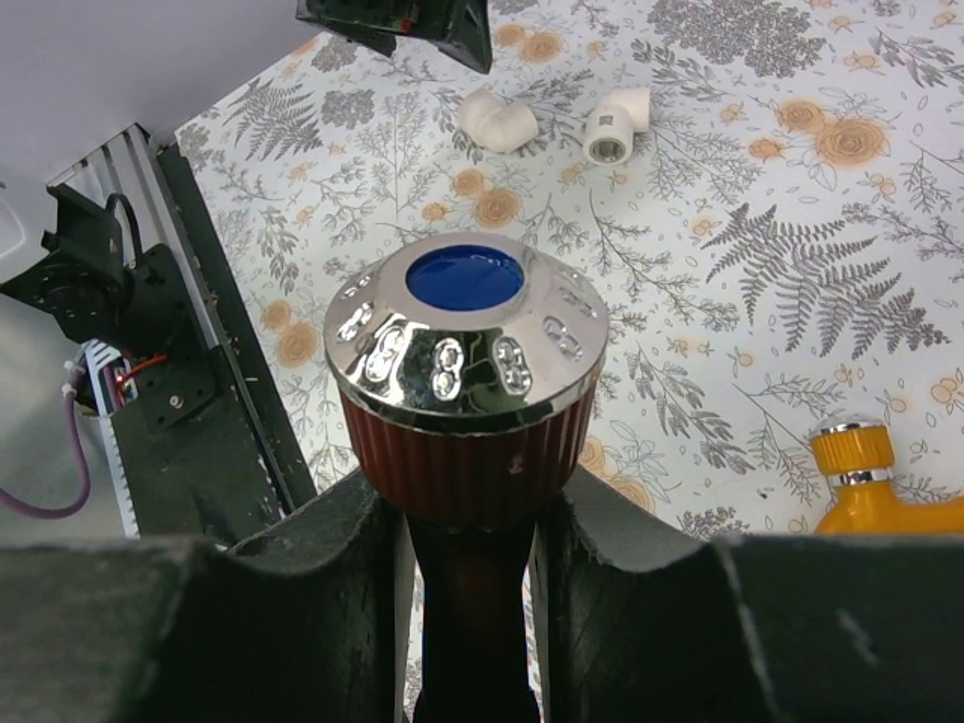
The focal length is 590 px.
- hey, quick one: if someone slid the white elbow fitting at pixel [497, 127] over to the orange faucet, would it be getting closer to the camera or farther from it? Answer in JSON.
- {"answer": "closer"}
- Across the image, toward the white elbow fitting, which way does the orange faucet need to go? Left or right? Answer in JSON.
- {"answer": "left"}
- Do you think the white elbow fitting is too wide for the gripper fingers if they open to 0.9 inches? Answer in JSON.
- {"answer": true}
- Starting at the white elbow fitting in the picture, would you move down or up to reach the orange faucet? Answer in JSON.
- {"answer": "down"}
